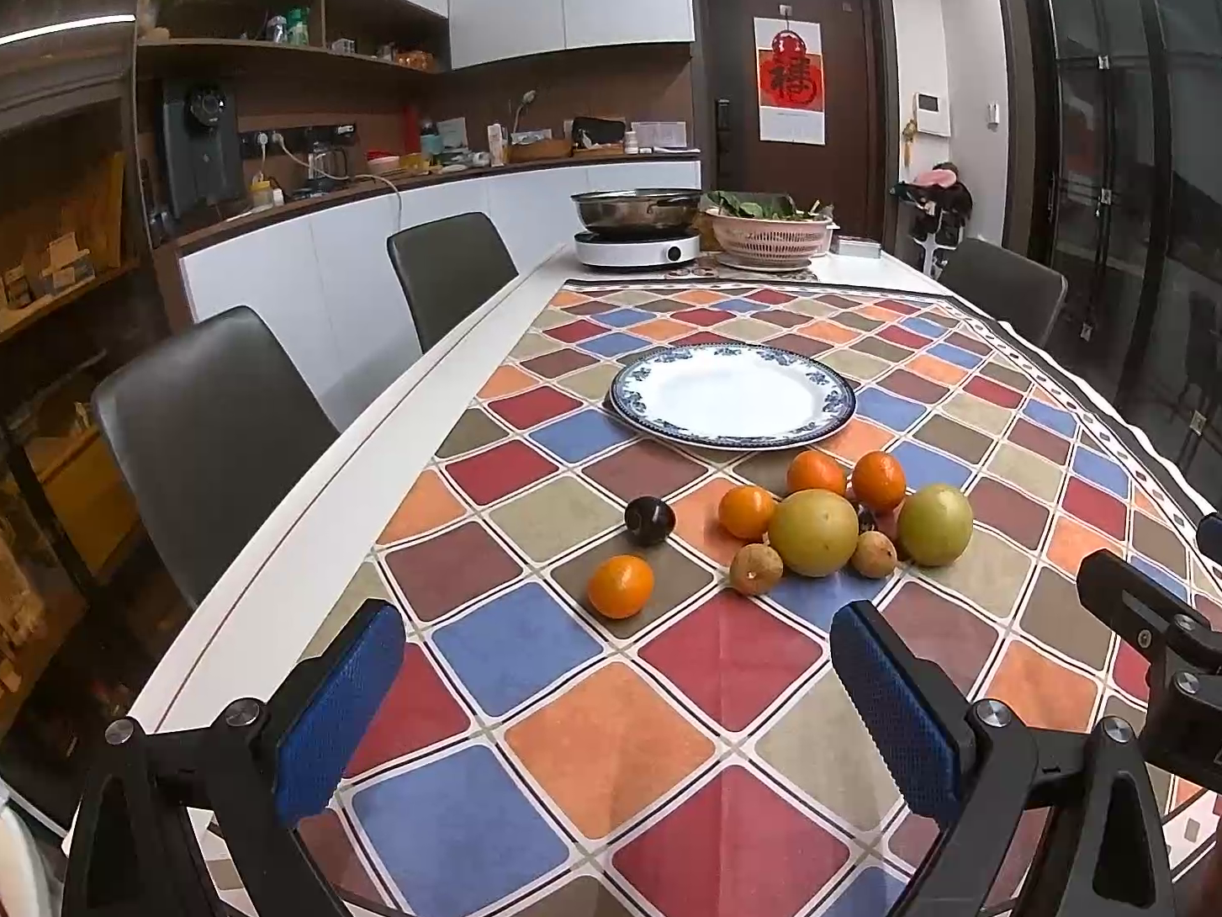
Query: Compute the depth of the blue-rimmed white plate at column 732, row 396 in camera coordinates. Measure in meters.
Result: 0.456 meters
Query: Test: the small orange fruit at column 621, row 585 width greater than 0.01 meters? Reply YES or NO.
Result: YES
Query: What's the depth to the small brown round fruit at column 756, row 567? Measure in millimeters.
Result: 252 millimeters
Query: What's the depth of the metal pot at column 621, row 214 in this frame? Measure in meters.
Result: 0.880 meters
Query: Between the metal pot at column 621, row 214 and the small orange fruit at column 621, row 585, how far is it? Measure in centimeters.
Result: 81.4 centimeters
